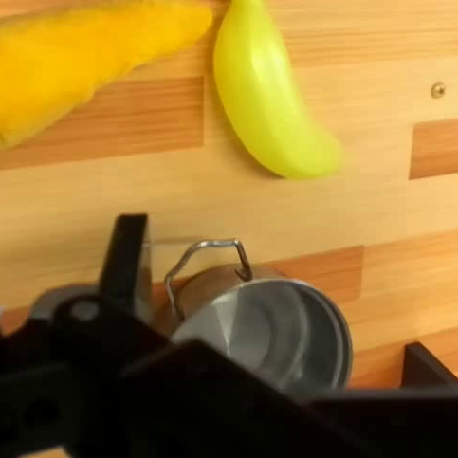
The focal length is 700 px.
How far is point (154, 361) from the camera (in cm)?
9.7
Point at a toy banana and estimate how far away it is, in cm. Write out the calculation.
Position in the image: (293, 146)
Edge pixels: (231, 1), (302, 178)
Size in the image = √((302 − 231)² + (178 − 1)²) = 191 px
True size ≈ 7.7 cm
Distance = focal length × true size / size in the image = 700 × 7.7 / 191 = 28.2 cm
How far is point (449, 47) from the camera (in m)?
0.314
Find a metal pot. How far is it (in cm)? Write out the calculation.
Position in the image: (259, 314)
Edge pixels: (169, 273), (352, 358)
Size in the image = √((352 − 169)² + (358 − 273)²) = 202 px
True size ≈ 9.0 cm
Distance = focal length × true size / size in the image = 700 × 9.0 / 202 = 31.2 cm
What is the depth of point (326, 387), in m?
0.314
